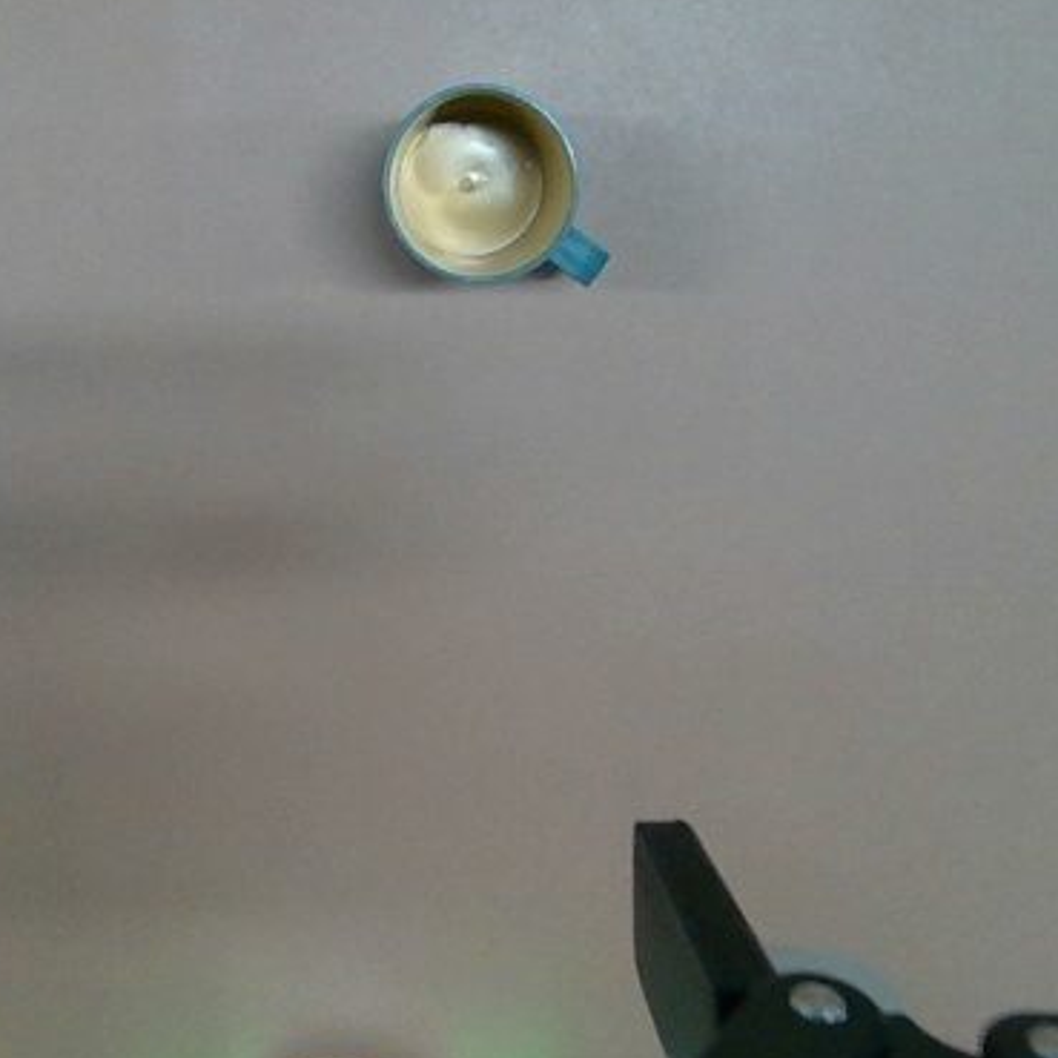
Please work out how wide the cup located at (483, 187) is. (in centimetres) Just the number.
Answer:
9.1
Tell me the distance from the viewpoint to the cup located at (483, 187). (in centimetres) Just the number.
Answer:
55.3
